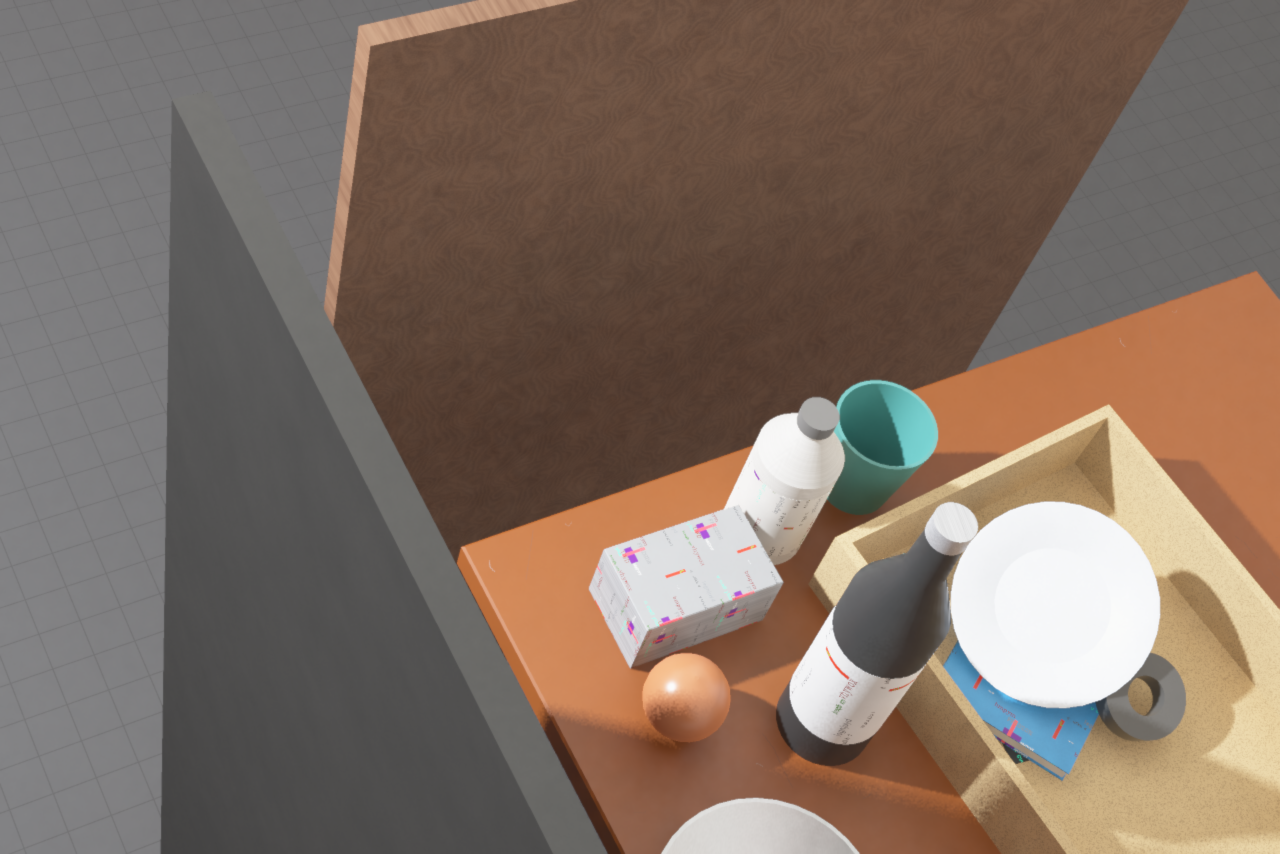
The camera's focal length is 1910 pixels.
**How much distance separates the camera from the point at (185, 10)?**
~2.60 m.

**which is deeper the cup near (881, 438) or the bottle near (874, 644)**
The cup.

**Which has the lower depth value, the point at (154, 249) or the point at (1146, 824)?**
The point at (1146, 824).

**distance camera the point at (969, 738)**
~1.43 m.

